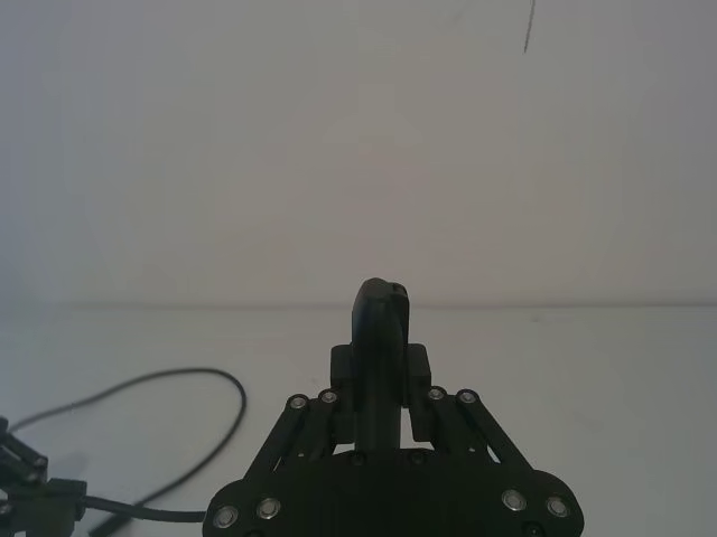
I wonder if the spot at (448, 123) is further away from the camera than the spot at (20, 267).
No.

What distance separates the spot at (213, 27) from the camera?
The spot at (213, 27) sits about 46.0 centimetres away.

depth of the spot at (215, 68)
Maybe 47.8 centimetres.

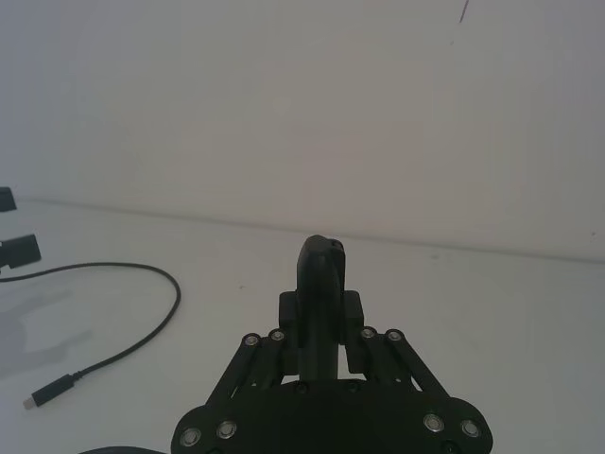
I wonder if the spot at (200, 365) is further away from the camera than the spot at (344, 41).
No.

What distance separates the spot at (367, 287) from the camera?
The spot at (367, 287) sits about 43.0 centimetres away.

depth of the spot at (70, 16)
Maybe 46.5 centimetres.

